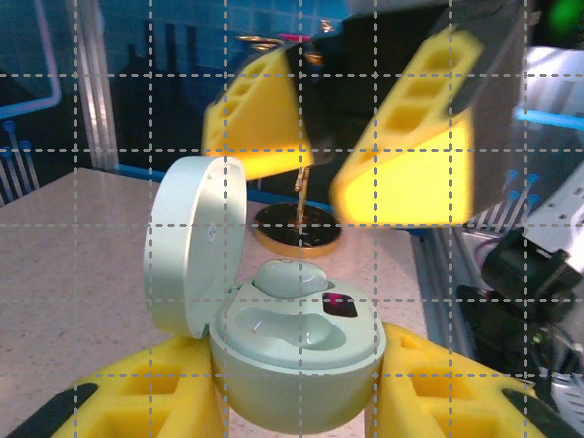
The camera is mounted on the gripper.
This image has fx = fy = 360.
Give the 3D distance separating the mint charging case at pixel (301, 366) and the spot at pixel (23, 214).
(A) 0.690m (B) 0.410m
(A) 0.690m
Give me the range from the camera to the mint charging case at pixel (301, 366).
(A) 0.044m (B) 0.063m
(B) 0.063m
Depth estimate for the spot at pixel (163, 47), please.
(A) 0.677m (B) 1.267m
(A) 0.677m
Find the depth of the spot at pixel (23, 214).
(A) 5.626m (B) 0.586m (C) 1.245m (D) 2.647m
(B) 0.586m
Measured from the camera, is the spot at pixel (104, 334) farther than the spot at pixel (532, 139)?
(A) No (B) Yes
(A) No
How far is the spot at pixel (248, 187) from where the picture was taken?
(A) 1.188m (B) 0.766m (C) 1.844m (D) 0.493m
(B) 0.766m
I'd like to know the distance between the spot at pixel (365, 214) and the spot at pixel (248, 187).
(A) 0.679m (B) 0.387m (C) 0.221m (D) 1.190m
(A) 0.679m
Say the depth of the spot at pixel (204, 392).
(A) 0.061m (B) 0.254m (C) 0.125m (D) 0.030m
(A) 0.061m
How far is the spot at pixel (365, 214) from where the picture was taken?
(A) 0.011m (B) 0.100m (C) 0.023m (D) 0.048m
(B) 0.100m
